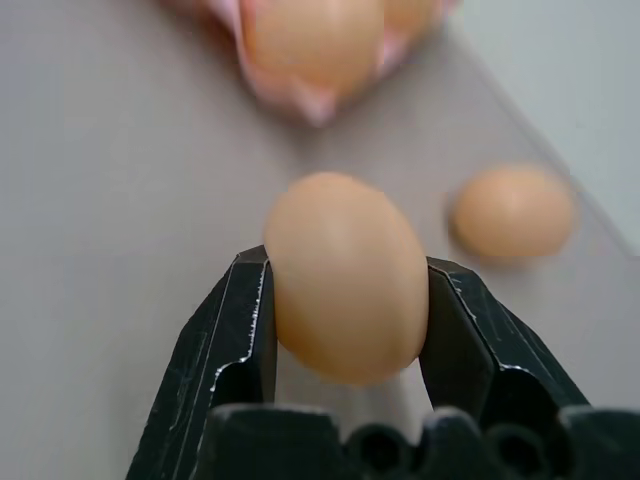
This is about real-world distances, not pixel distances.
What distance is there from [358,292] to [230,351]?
0.03 m

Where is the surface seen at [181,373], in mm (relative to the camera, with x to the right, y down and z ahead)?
(-20, 21, 60)

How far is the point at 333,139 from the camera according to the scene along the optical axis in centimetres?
15.4

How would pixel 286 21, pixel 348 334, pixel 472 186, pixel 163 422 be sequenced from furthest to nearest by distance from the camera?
pixel 472 186 > pixel 286 21 > pixel 348 334 > pixel 163 422

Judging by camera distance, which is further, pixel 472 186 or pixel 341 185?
pixel 472 186

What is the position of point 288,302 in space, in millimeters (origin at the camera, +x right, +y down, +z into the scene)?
(-5, 13, 80)

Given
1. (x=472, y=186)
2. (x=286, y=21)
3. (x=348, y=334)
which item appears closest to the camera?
(x=348, y=334)

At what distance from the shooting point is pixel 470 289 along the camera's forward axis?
0.242ft

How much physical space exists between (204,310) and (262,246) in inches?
1.02

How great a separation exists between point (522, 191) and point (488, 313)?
91 mm

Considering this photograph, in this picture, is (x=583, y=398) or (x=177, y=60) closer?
(x=583, y=398)

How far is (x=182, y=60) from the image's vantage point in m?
0.14

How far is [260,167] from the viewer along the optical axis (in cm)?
14.1

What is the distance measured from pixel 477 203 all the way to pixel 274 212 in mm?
89

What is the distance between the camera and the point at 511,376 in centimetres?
6.1

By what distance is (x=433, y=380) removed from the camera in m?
0.08

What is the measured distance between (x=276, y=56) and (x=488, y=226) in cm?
9.4

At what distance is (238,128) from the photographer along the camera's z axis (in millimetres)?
144

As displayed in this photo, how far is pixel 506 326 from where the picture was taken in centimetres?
6.7

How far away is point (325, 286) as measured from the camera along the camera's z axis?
0.08 metres

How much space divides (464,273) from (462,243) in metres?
0.09

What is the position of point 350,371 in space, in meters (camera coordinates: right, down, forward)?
(0.007, 0.027, 0.080)

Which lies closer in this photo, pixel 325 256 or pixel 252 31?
pixel 325 256
